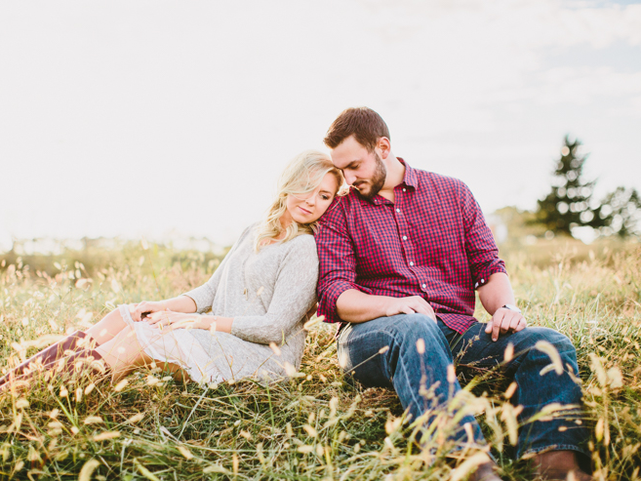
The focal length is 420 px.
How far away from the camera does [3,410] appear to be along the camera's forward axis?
6.61ft

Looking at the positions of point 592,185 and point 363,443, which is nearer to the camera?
point 363,443

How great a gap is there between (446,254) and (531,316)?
117 centimetres

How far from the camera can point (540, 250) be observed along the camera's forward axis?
40.6ft

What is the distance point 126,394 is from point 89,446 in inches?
19.6

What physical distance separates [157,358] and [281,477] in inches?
39.0

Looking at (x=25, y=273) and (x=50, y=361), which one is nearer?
(x=50, y=361)

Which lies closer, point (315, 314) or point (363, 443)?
point (363, 443)

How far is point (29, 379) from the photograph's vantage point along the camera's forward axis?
2005 mm

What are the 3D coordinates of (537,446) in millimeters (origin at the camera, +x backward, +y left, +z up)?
(-1774, -901, -856)

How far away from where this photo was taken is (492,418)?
5.13 feet

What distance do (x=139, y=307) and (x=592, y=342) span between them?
9.32 feet

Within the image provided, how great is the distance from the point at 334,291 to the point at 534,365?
1.08 meters

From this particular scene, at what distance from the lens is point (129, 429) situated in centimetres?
204

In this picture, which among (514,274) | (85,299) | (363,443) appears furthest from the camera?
(514,274)

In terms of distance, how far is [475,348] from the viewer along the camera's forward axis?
2.37 metres

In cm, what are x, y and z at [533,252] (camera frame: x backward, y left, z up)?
(-1179, -588, -32)

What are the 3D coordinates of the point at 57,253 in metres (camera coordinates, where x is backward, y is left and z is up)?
(-7.16, 4.55, -0.22)

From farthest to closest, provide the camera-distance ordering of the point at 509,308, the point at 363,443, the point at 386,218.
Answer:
the point at 386,218, the point at 509,308, the point at 363,443

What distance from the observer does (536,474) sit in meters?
1.72

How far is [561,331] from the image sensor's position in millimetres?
2978

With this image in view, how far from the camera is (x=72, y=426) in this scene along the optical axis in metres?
1.81

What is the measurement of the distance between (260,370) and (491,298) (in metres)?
1.46
